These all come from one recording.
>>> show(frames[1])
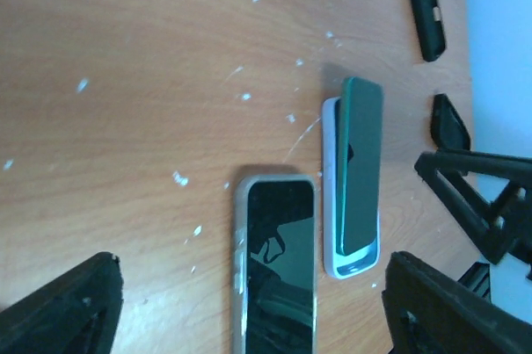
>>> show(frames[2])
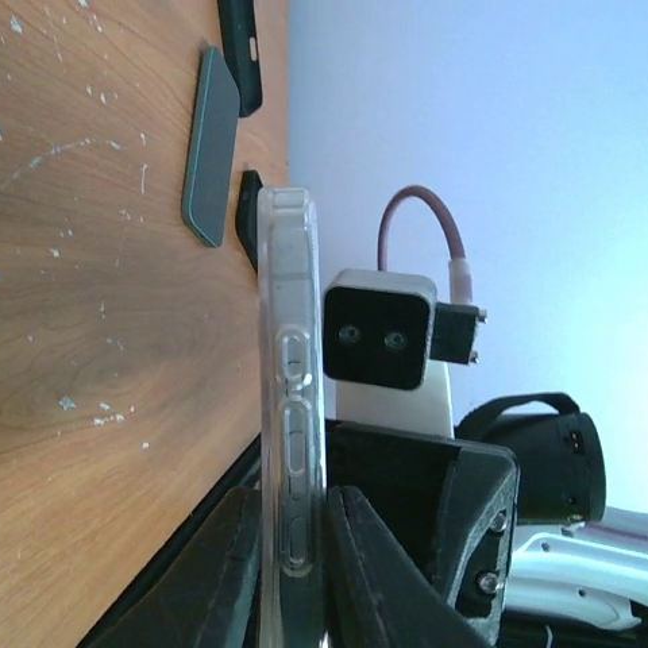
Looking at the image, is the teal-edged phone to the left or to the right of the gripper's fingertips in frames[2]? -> left
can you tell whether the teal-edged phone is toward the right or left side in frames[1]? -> right
